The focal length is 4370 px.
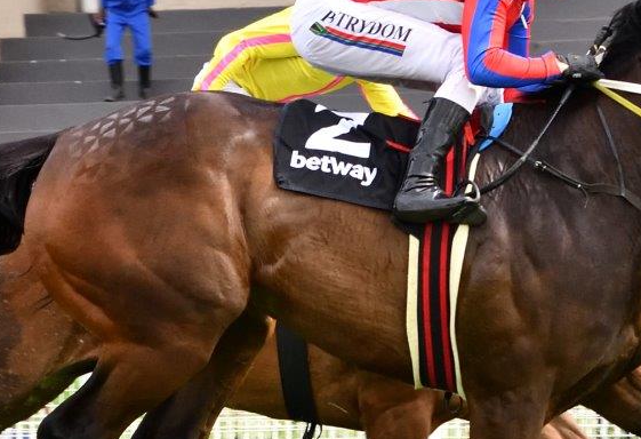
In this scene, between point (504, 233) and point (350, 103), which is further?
point (350, 103)

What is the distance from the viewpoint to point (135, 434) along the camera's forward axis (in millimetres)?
12102

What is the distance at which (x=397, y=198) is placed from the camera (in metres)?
11.3

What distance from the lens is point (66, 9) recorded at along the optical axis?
3734 cm

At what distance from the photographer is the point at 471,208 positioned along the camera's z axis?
11.2 metres

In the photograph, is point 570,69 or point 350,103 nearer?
point 570,69

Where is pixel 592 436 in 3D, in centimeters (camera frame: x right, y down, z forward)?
(97, 78, 1561)

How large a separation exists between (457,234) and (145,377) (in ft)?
3.16

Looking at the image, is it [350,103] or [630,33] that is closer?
[630,33]

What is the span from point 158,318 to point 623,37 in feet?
5.07

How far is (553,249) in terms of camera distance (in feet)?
37.2

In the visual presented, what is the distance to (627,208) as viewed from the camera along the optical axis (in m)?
11.5

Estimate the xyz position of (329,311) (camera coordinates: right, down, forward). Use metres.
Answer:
(0.02, 0.24, 11.56)

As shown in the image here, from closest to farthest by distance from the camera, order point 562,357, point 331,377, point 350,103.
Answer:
1. point 562,357
2. point 331,377
3. point 350,103

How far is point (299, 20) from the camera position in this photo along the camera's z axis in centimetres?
1228

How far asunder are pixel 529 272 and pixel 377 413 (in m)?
2.18

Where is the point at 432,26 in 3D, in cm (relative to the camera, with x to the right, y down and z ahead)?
(31, -53, 1206)

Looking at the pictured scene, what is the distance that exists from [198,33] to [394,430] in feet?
70.1

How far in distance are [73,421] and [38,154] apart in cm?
99

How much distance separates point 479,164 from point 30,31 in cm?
2505

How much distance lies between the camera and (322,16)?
478 inches

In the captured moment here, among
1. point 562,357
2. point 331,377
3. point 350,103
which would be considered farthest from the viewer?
point 350,103

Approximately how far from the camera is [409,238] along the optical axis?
1136cm
